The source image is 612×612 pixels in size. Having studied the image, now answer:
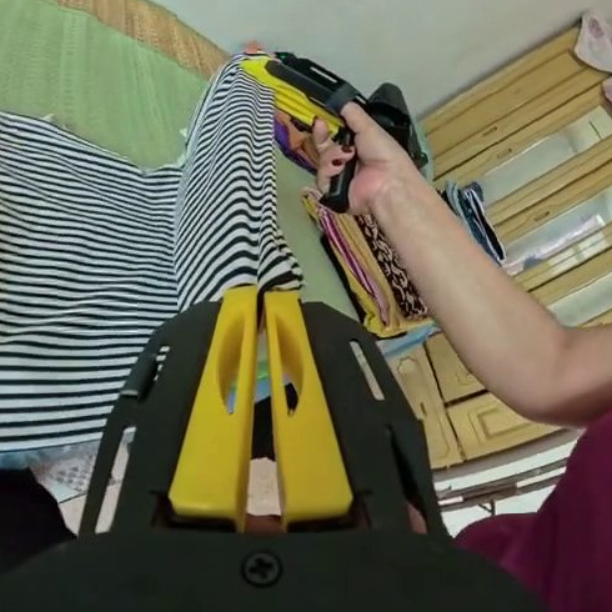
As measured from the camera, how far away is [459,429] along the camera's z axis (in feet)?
8.391

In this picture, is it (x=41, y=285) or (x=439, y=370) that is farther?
(x=439, y=370)

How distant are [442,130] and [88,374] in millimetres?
2829

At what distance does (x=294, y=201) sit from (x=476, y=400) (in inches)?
84.17

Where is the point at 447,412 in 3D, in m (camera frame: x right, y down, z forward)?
(1.131, 0.831, 2.592)

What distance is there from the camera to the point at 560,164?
2.033 m

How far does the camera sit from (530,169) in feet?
7.077

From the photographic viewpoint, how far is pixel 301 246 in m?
1.110

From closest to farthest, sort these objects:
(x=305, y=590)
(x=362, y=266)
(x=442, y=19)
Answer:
(x=305, y=590)
(x=362, y=266)
(x=442, y=19)

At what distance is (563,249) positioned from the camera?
82.73 inches

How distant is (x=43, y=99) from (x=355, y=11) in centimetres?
164.0

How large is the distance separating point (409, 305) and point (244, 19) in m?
1.441

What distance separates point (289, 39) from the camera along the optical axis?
1.471 m

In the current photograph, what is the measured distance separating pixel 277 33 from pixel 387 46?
72.8 cm

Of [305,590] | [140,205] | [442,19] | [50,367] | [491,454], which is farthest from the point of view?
[491,454]

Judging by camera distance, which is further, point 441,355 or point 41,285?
point 441,355

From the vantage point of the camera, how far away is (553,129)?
1.988 meters

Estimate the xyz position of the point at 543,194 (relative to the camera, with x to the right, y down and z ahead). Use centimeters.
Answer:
(171.5, -77.4, 212.3)

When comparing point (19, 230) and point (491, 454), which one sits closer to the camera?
point (19, 230)

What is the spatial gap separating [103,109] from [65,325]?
52.8 centimetres

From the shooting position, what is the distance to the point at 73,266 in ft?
1.383

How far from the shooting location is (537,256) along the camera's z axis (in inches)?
87.07

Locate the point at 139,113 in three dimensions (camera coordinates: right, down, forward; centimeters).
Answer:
(-39.2, -47.0, 70.6)
